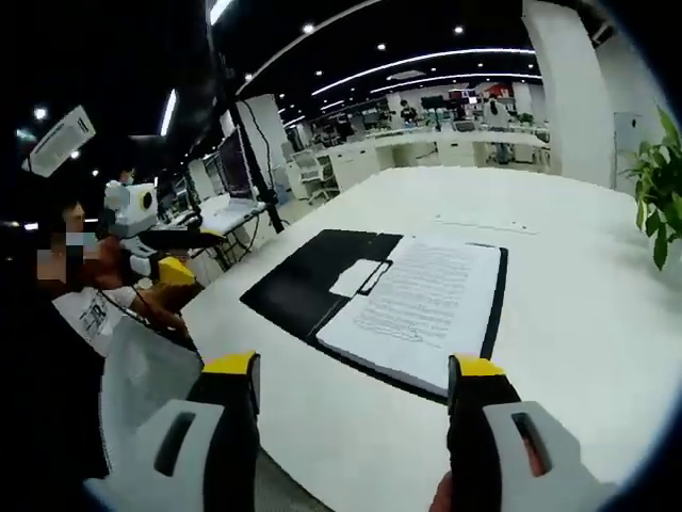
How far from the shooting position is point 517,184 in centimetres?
50.4

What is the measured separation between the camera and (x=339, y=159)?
263.1 cm

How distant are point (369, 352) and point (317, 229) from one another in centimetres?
48.5

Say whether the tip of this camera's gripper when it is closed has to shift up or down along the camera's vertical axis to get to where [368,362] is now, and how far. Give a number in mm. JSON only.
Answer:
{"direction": "down", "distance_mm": 62}

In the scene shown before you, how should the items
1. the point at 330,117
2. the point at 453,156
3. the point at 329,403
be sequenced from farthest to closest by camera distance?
the point at 330,117 → the point at 453,156 → the point at 329,403

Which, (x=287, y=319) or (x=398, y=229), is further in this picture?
(x=398, y=229)

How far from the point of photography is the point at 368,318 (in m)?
0.313

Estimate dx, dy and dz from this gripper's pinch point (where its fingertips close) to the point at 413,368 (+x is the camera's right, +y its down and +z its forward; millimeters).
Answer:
(68, 58, 98)

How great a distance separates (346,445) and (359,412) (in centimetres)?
4.3

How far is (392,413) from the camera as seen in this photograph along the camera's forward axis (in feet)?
0.653

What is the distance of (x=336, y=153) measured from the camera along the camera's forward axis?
2601 millimetres

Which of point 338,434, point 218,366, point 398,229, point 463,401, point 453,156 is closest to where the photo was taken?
point 463,401

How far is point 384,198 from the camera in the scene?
0.707 metres

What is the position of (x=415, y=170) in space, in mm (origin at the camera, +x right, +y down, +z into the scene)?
(283, -390, 885)

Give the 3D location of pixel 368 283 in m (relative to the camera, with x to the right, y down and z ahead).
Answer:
(0.032, 0.037, 0.380)

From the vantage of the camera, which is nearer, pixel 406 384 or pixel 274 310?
pixel 406 384

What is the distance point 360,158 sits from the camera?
2.517 meters

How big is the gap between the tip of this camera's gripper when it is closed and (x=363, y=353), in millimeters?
151

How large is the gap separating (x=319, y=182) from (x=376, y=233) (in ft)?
9.984

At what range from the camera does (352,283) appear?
0.400 m

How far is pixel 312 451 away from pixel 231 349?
0.869 feet

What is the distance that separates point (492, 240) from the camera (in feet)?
1.177

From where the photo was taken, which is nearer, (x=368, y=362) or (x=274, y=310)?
(x=368, y=362)

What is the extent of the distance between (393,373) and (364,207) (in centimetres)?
55.3

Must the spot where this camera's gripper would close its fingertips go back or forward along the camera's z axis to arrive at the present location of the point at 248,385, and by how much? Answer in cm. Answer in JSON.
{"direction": "back", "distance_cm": 2.3}

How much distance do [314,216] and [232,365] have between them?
0.726m

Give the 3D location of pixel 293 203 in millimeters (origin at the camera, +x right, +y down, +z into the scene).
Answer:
(-953, -991, 3698)
